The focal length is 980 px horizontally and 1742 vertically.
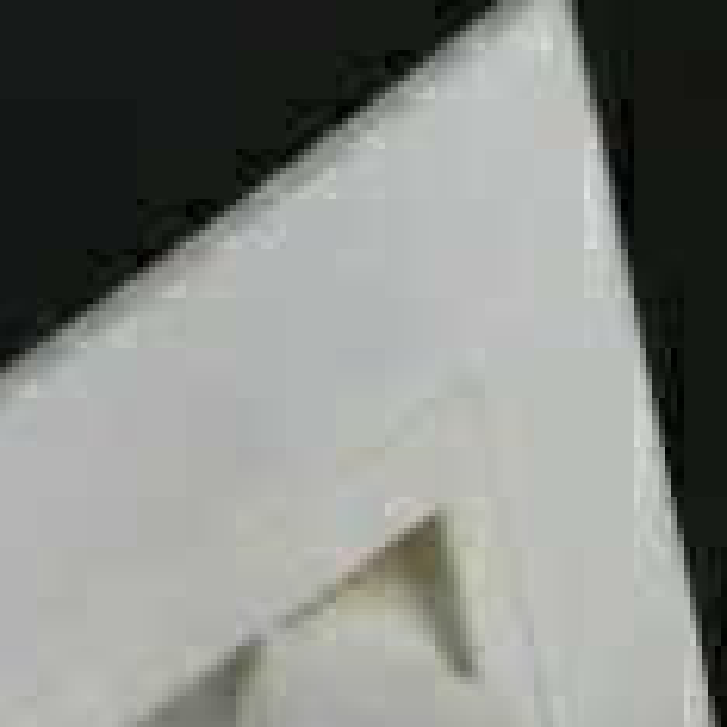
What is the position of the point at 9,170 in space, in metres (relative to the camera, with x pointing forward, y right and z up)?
(0.141, -0.051, 0.016)

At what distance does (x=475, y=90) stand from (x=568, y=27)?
1.2cm

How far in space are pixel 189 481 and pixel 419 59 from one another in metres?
0.052

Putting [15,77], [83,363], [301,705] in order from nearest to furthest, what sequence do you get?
[301,705], [83,363], [15,77]

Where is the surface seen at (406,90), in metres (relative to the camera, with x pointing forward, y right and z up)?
(0.119, 0.005, 0.019)

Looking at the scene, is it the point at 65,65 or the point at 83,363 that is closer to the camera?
the point at 83,363

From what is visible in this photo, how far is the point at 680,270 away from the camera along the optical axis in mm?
153

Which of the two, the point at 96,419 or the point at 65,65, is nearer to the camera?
the point at 96,419

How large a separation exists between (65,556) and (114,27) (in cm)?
4.6

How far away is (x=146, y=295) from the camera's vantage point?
0.118 m

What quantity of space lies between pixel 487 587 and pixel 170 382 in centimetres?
4.2

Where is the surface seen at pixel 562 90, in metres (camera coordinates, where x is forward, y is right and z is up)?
(0.120, 0.024, 0.018)

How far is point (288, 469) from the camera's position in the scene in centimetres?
12.0

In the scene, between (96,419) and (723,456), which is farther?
(723,456)

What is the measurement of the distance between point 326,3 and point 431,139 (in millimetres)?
32

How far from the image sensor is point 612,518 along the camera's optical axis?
124 millimetres

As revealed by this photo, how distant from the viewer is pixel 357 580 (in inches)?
5.01

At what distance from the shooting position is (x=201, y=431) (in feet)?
0.388

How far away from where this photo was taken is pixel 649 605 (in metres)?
0.126

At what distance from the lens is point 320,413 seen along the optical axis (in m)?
0.120

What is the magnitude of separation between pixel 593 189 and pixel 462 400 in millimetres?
21

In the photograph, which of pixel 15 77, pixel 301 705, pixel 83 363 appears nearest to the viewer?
pixel 301 705

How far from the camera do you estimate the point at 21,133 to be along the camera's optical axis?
141 mm
